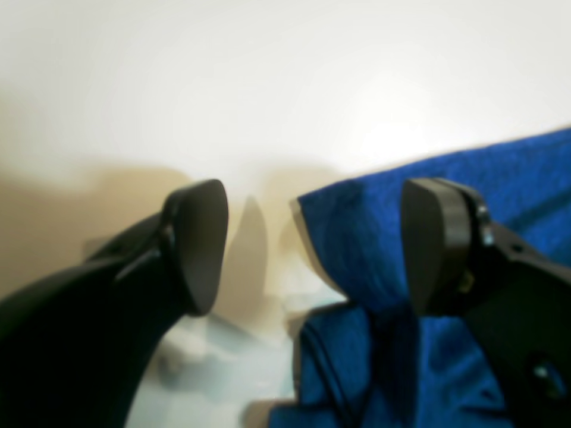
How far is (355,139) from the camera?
0.446ft

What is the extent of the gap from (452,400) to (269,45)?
0.18 meters

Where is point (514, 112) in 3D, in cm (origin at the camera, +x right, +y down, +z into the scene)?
(10.0, -4.4, 13.1)

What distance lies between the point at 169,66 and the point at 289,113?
0.05 m

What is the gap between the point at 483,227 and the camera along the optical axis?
0.07 meters

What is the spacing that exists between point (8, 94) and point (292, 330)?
0.509ft

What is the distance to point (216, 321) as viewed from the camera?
14.7 cm

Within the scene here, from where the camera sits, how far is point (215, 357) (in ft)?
0.48

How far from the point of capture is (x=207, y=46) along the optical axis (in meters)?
0.14

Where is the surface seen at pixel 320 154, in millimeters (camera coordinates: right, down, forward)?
(15, -25, 137)

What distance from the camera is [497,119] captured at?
13.1 centimetres

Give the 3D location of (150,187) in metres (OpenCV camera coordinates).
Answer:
(-0.056, -0.011, 0.143)

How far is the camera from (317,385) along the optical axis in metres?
0.14

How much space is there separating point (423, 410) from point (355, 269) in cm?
7.1

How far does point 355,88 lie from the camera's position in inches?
5.27

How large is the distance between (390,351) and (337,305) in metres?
0.03

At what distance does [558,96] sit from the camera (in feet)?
0.42

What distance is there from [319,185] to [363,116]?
0.04 meters
